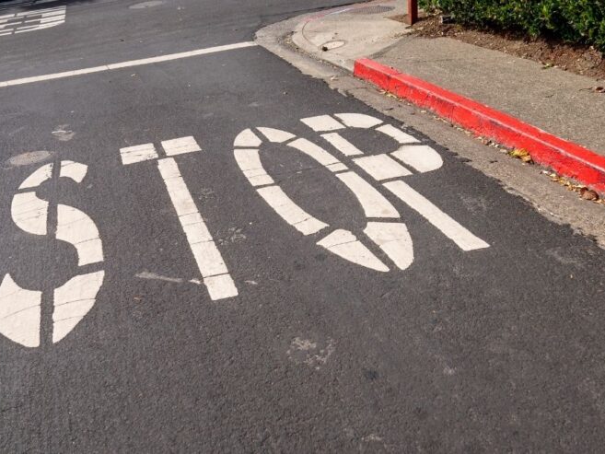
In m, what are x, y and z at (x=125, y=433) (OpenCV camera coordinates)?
(-0.76, 0.89, 2.87)

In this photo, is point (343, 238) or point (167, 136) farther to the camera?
point (167, 136)

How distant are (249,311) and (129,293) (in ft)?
2.56

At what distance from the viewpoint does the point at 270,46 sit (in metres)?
10.6

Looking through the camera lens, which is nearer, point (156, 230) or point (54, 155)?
point (156, 230)

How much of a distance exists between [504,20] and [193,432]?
7312mm

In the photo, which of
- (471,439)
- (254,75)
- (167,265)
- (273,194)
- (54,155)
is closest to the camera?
(471,439)

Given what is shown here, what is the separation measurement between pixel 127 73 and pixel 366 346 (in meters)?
7.53

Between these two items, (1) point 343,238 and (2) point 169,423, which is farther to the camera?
(1) point 343,238

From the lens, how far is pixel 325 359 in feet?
10.6

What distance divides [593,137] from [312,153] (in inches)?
92.7

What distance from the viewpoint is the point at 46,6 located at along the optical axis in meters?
18.3

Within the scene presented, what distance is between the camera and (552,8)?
744cm

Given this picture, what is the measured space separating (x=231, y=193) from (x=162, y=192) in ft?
1.94

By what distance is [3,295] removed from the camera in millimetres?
4044

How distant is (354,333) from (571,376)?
1058 millimetres

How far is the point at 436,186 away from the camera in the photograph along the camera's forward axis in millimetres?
5000

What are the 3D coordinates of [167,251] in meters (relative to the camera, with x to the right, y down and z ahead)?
(-0.89, 0.16, 4.36)

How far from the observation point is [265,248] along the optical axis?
4311 mm

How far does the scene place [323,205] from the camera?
4.79m

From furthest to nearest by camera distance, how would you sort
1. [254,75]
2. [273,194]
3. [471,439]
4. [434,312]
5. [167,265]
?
[254,75], [273,194], [167,265], [434,312], [471,439]

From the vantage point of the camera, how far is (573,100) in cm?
627

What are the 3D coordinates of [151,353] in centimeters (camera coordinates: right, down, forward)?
(-77, 64, 337)
